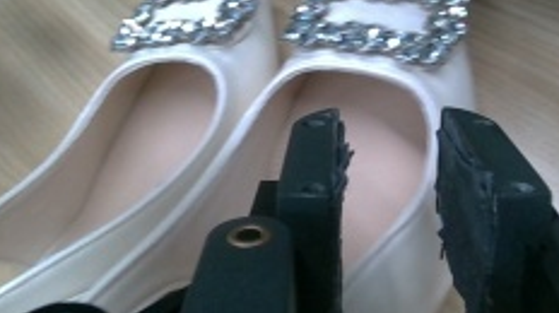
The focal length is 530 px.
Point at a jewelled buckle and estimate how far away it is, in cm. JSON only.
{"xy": [418, 46], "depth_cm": 15.8}
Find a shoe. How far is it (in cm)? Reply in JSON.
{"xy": [133, 155], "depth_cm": 21.8}
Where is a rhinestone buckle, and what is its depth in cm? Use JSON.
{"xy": [145, 32], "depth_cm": 19.6}
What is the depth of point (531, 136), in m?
0.18
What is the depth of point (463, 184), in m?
0.09
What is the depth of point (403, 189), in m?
0.18
